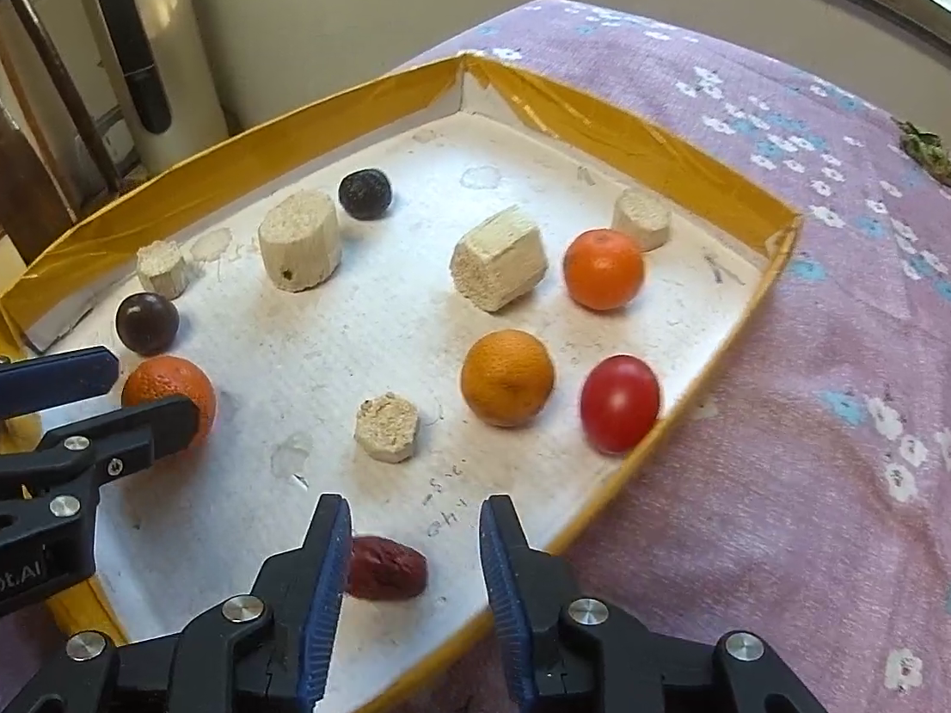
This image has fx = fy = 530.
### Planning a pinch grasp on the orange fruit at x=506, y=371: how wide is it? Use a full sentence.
The orange fruit at x=506, y=371 is roughly 3.0 centimeters across.

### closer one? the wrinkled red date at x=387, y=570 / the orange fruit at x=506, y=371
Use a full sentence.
Between the wrinkled red date at x=387, y=570 and the orange fruit at x=506, y=371, the one that comes first in depth is the wrinkled red date.

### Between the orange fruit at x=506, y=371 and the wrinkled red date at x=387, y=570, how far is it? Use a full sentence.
The estimated distance from the orange fruit at x=506, y=371 to the wrinkled red date at x=387, y=570 is 7.0 centimeters.

